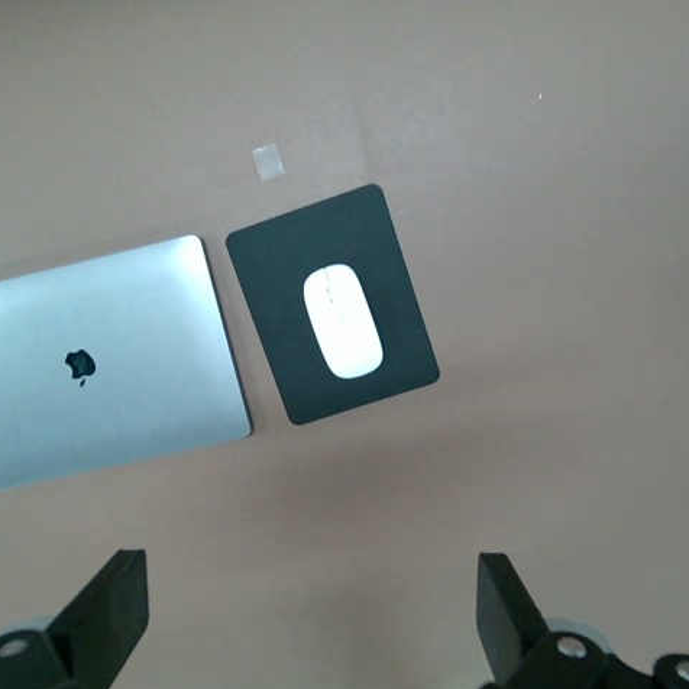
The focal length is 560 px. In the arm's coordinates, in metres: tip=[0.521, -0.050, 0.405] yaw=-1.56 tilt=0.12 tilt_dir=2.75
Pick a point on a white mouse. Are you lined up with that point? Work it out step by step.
White mouse: pixel (333, 293)
Spot straight below the gripper: (357, 336)
Offset right in the image ≈ -0.024 m
Offset up in the image ≈ 0.044 m
Image right, in the arm's axes = (cos(yaw), sin(yaw)) = (cos(-1.56), sin(-1.56)) = (0.011, -1.000)
Image up, in the arm's axes = (-sin(yaw), cos(yaw)) = (1.000, 0.011)
Move = offset right × image right + offset up × image up = -0.024 × (0.011, -1.000) + 0.044 × (1.000, 0.011) = (0.044, 0.024) m
New position = tip + move = (0.521, -0.050) + (0.044, 0.024) = (0.565, -0.026) m
Distance to move = √(0.044² + 0.024²) = 0.050 m
Lined up (within 0.02 m)? 0.050 ≥ 0.02, so no
